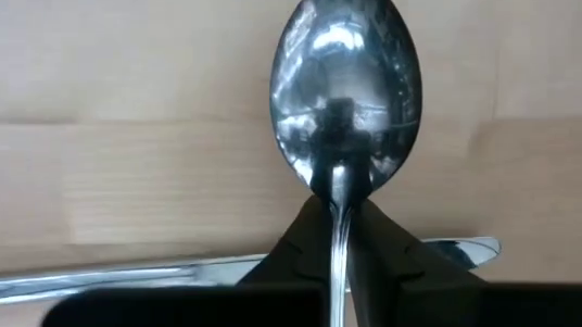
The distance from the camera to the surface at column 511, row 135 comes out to 0.13 metres.
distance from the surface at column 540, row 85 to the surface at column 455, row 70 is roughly 0.03 metres
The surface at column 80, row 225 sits 0.14 metres from the camera.
